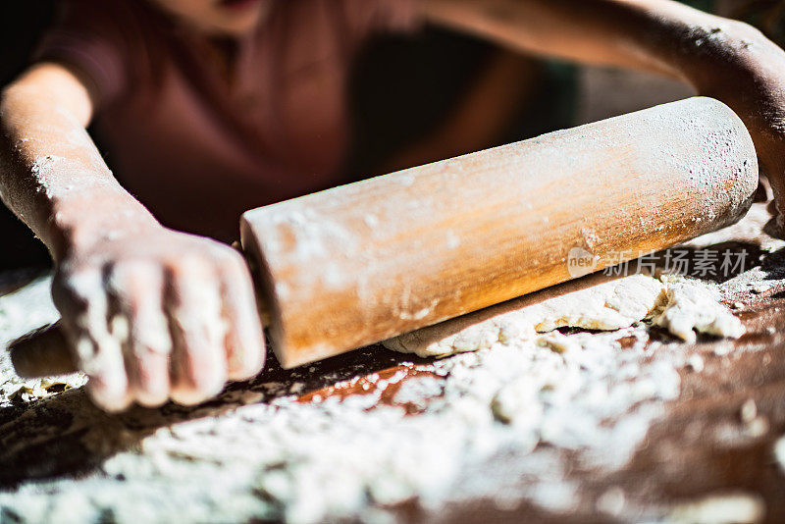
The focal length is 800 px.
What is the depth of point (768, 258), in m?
0.370
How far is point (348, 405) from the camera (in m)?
0.305
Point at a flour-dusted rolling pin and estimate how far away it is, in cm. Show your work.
Pixel: (483, 227)
Edge pixels: (18, 362), (754, 150)
Apparent size = sqrt((754 - 18)^2 + (362 - 150)^2) = 766 px
Actual size: about 29.9 cm
Distance = focal length * actual size / apparent size = 800 * 29.9 / 766 = 31.2 cm
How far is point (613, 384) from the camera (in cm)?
29.9
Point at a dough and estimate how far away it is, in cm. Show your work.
Pixel: (582, 312)
Edge pixels: (385, 341), (717, 297)
Apparent size = sqrt((717 - 385)^2 + (341 - 297)^2) = 335 px
Actual size: about 14.1 cm
Distance = focal length * actual size / apparent size = 800 * 14.1 / 335 = 33.7 cm
